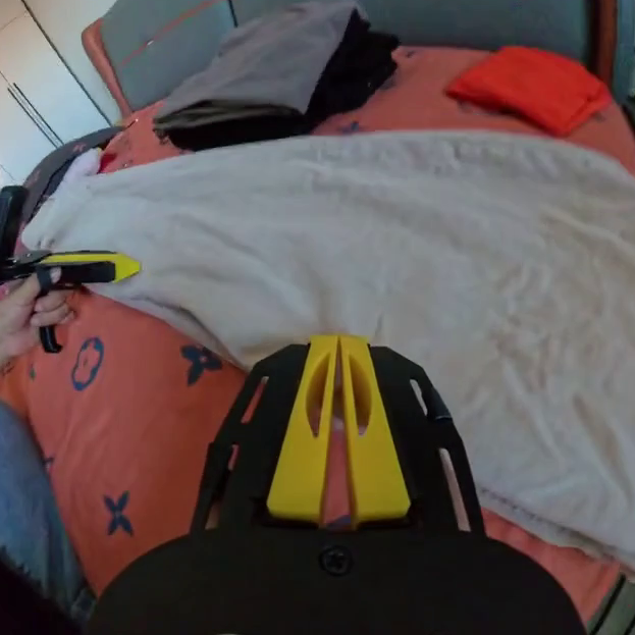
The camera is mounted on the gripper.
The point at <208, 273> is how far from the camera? 7.1 inches
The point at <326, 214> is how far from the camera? 6.9 inches
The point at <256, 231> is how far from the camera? 7.2 inches
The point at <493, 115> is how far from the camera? 8.0 inches
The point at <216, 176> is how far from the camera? 9.4 inches
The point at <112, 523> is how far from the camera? 4.6 inches
